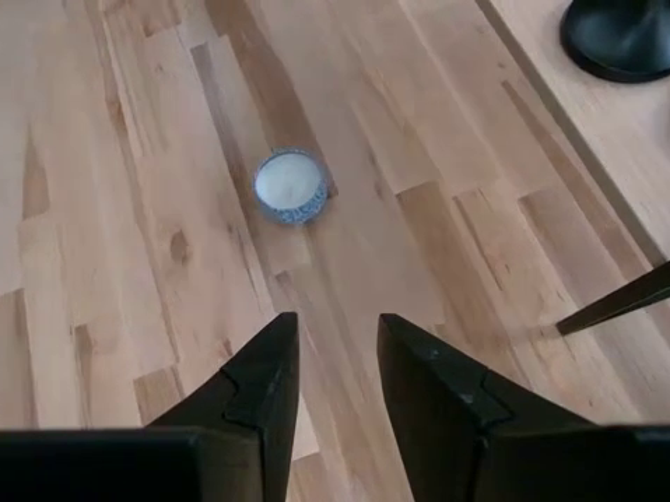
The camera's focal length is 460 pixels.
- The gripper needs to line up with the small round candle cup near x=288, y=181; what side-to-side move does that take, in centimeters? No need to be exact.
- 2 centimeters to the left
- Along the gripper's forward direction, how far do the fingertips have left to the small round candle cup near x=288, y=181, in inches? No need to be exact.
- Approximately 11 inches
